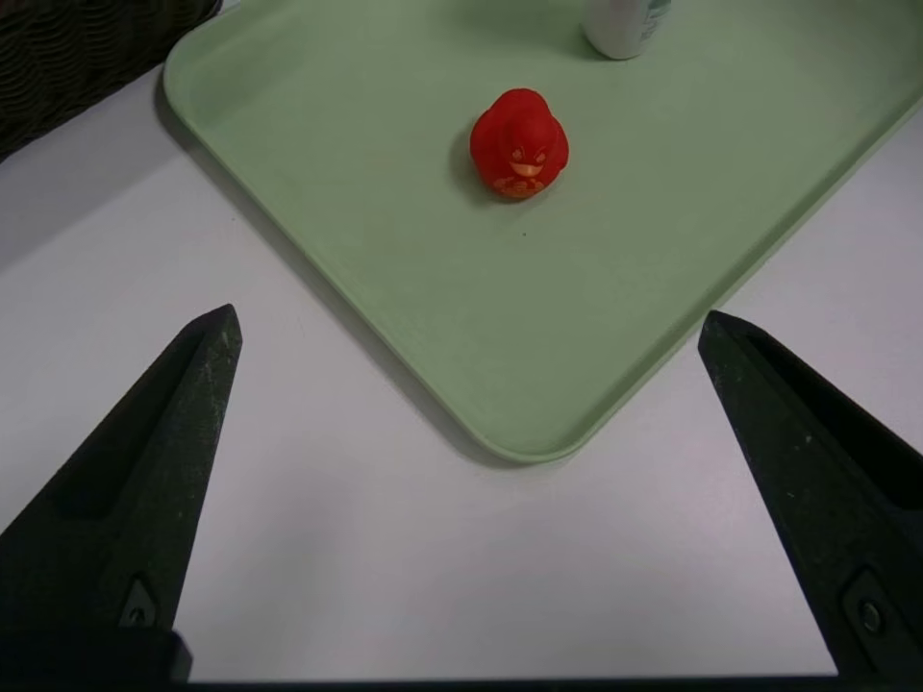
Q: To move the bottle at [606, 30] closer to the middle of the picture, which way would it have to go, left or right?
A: Left.
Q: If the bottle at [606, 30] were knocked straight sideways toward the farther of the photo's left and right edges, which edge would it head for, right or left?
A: Left.
